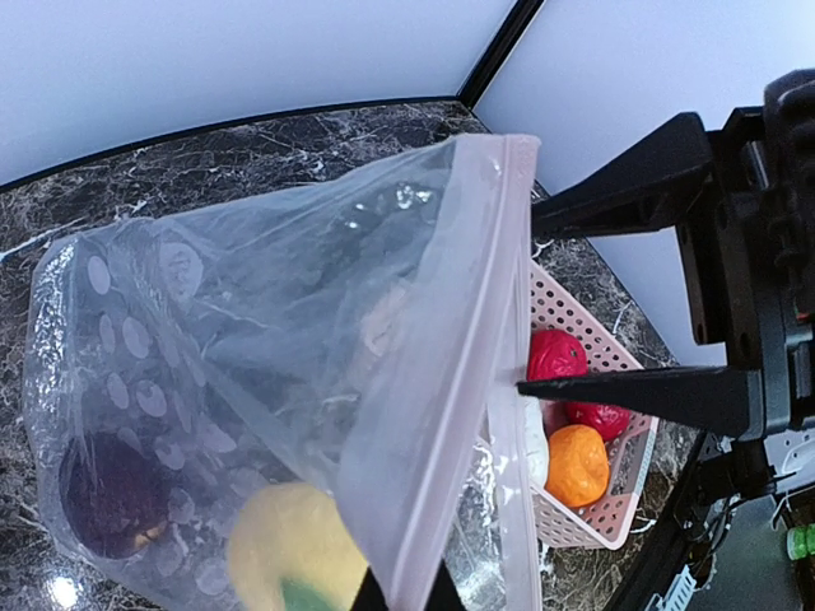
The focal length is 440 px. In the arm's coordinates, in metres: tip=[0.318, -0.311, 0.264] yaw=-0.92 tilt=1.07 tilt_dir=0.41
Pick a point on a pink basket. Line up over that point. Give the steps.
Pink basket: at (567, 312)
Going straight down, the gripper lands at: (272, 553)
Gap right in the image ≈ 0.267 m
Gap up in the image ≈ 0.235 m
Image right, in the arm's axes = (cos(yaw), sin(yaw)) = (cos(-0.92), sin(-0.92)) = (0.606, -0.796)
Image up, in the arm's axes = (-sin(yaw), cos(yaw)) = (0.796, 0.606)
Move = gap right × image right + gap up × image up = 0.267 × (0.606, -0.796) + 0.235 × (0.796, 0.606) = (0.349, -0.070) m
New position = tip + move = (0.318, -0.311) + (0.349, -0.070) = (0.667, -0.381) m
Distance to move = √(0.349² + (-0.070)²) = 0.356 m
Lined up to begin with (within 0.02 m)? 0.356 ≥ 0.02, so no
